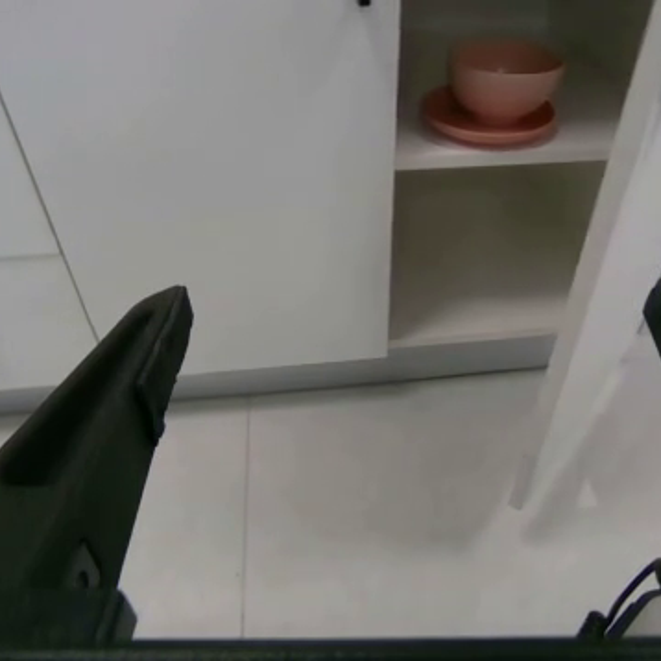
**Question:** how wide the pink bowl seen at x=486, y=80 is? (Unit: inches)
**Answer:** About 4.9 in

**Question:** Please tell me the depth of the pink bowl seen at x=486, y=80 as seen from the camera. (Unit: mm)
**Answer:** About 690 mm

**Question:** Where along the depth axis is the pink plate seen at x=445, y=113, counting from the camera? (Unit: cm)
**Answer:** About 73.2 cm

